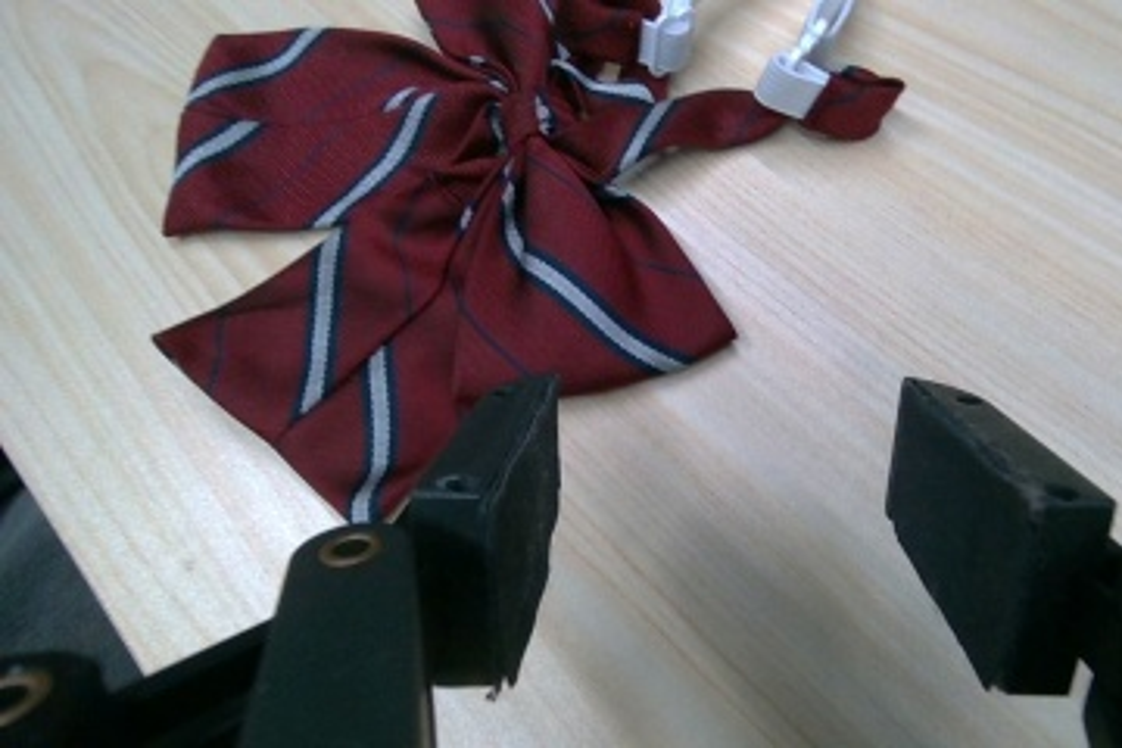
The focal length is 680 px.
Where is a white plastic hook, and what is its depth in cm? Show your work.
Position in the image: (668, 32)
Opposite edges: (640, 37), (693, 37)
Apparent size = 693 − 640 = 53 px
True size ≈ 1.2 cm
Distance from the camera = focal length × true size ÷ apparent size = 680 × 1.2 ÷ 53 = 15.4 cm
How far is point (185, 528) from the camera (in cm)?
13.7
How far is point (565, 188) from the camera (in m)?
0.143
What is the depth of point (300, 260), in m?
0.151
